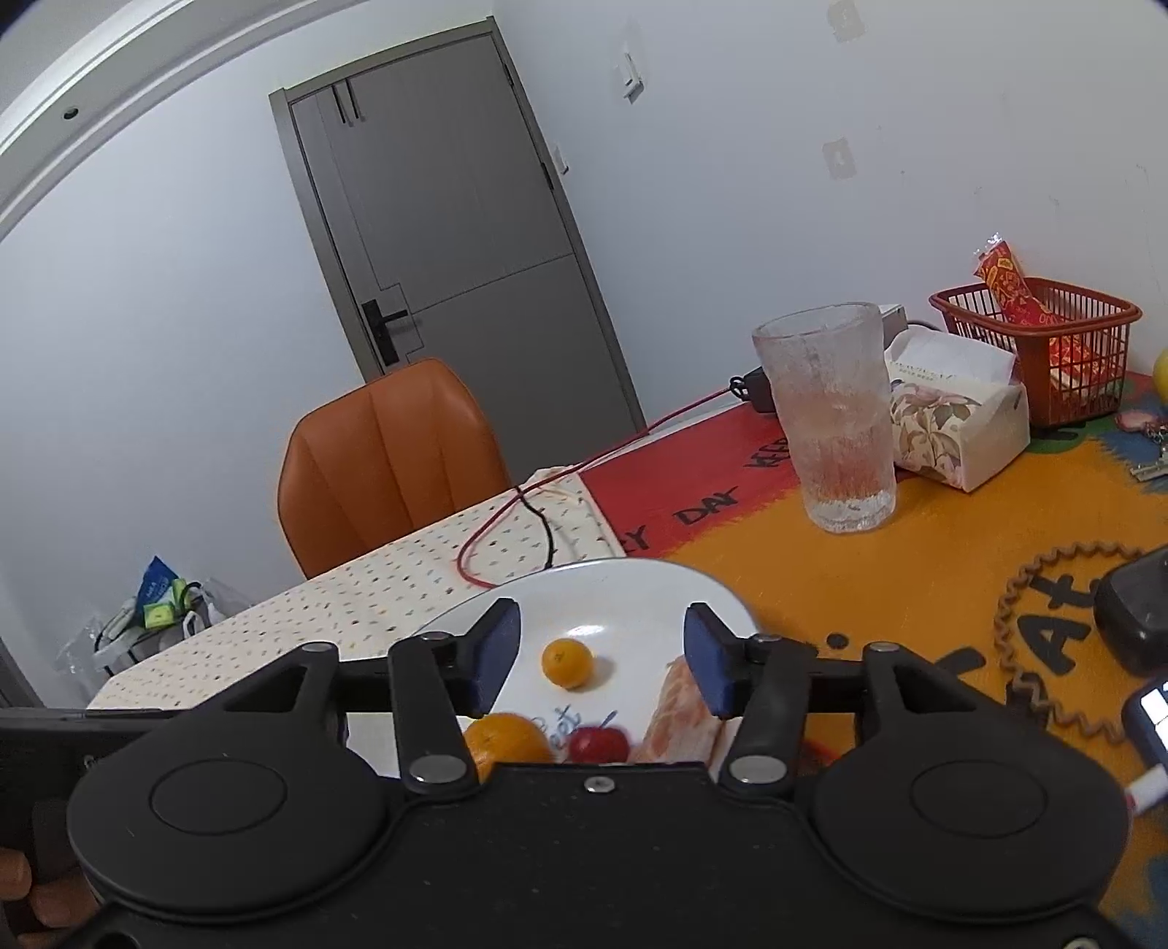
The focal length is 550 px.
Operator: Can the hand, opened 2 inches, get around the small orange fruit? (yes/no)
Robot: Yes
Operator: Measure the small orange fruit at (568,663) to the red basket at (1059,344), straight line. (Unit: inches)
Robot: 15.4 inches
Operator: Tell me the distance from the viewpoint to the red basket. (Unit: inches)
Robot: 10.9 inches
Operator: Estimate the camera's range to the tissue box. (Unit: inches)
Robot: 11.0 inches
